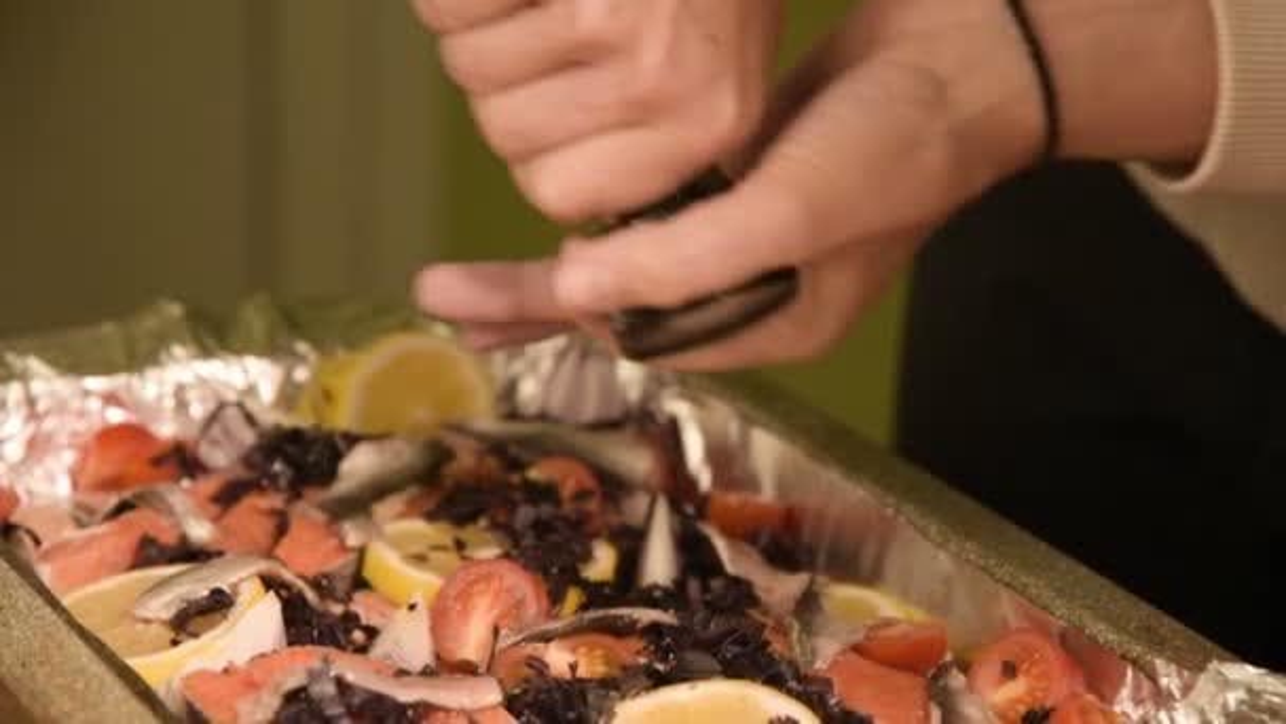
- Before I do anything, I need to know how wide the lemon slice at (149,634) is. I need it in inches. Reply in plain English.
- The span of the lemon slice at (149,634) from edge to edge is 2.0 inches.
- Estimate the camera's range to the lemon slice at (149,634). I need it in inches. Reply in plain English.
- From the lens, the lemon slice at (149,634) is about 40.5 inches away.
